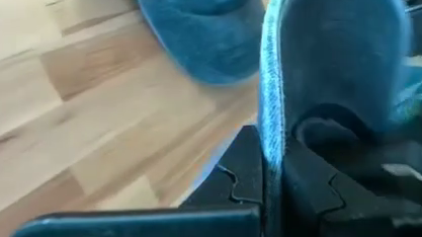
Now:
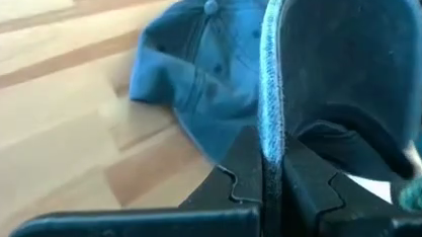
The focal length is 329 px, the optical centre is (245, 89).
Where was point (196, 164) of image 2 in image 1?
[157, 61]
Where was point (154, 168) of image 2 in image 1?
[105, 60]
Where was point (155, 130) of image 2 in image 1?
[109, 14]
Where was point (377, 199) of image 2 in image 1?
on the gripper
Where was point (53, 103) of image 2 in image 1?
out of view
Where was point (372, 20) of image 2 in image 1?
moved
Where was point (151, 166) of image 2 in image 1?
[102, 57]
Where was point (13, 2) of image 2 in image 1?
out of view
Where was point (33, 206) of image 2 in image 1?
out of view
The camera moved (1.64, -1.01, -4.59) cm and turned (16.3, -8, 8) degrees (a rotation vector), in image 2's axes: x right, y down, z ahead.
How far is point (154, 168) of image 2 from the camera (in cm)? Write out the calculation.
Same point in image 1: (105, 60)
Lens distortion: small
Corrected for the turn = (105, 60) rotated by (-16.3, 8, -8) degrees = (158, 170)
Shift in x = 158 - 154 = 4 px, too small to triangulate
Depth ~ 31.9 cm
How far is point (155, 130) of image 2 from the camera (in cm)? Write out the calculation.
Same point in image 1: (109, 14)
Lens distortion: small
Corrected for the turn = (109, 14) rotated by (-16.3, 8, -8) degrees = (160, 125)
Shift in x = 160 - 155 = 5 px, too small to triangulate
Depth ~ 33.1 cm
